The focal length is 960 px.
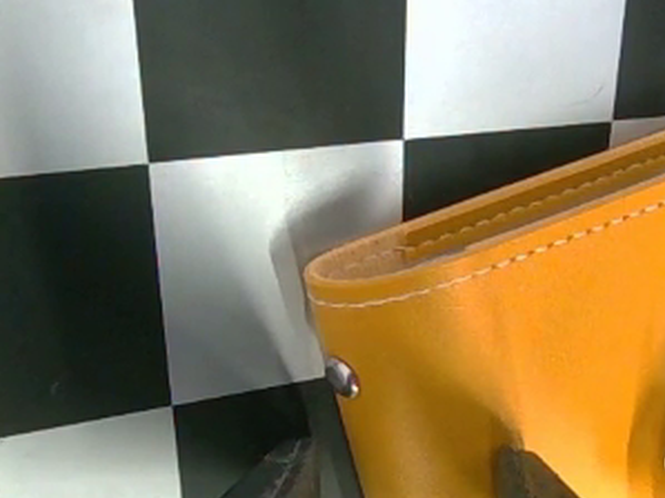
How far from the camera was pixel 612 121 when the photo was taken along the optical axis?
14.9 centimetres

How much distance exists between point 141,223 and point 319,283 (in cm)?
2.4

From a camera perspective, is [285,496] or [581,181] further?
[581,181]

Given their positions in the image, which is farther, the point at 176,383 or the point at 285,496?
the point at 176,383

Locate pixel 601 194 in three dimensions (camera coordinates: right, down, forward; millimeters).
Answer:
(41, -8, 145)

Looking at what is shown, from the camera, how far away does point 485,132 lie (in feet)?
0.463

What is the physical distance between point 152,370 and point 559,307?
0.058 meters

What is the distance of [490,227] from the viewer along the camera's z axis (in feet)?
0.459

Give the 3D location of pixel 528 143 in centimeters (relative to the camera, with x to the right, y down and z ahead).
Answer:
(3.0, -1.6, 14.5)

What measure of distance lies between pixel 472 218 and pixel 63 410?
0.064 meters

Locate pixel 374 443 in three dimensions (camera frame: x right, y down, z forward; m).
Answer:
(0.006, 0.029, 0.140)

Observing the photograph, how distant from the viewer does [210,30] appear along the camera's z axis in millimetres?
123

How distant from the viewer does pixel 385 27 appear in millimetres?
131

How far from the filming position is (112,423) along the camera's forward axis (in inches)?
5.35

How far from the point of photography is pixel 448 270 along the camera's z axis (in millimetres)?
128

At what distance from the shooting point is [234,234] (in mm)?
133

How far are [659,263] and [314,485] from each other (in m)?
0.060

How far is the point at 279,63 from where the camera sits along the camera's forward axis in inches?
5.02

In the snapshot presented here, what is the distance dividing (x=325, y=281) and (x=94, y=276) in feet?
0.099
